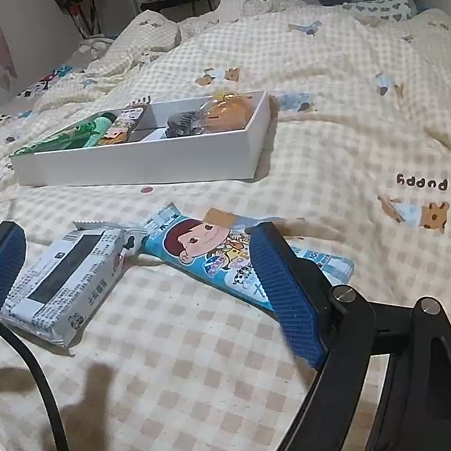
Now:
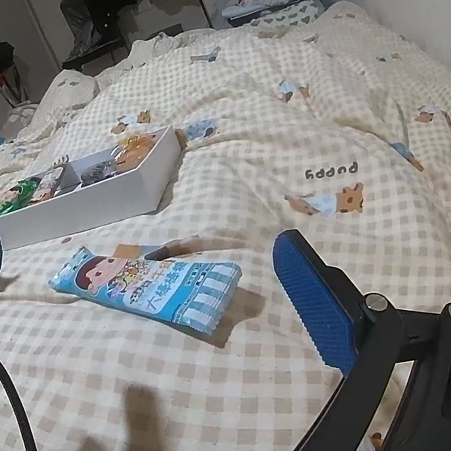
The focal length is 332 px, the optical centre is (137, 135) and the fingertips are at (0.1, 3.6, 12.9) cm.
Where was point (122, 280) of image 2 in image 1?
[224, 254]
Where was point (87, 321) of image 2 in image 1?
[176, 294]
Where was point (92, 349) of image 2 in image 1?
[184, 331]
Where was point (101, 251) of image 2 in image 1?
[190, 212]
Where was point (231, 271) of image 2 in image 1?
[347, 268]
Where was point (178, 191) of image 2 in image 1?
[276, 163]
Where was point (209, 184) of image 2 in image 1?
[311, 164]
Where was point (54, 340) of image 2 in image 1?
[134, 310]
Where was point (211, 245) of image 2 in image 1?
[314, 232]
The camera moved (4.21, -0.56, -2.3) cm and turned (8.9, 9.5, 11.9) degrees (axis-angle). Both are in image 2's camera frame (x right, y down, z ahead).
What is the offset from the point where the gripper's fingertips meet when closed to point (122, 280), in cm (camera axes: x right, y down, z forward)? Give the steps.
In image 1: (224, 254)
Lens distortion: too large to triangulate
Depth by eye: about 18.1 cm
Right of the camera: about -0.8 cm
Down from the camera: about 8.4 cm
Offset = (right, down, depth) - fingertips = (-0.8, 8.4, 18.1) - (0.1, 3.6, 12.9) = (-0.9, 4.8, 5.2) cm
Between the fingers? no
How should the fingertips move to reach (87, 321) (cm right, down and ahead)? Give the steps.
In image 1: (176, 294)
Lens distortion: too large to triangulate
Depth by eye: about 16.5 cm
Right of the camera: about -2.8 cm
Down from the camera: about 10.5 cm
Offset = (right, down, depth) - fingertips = (-2.8, 10.5, 16.5) - (0.1, 3.6, 12.9) = (-2.9, 6.9, 3.6) cm
Between the fingers? no
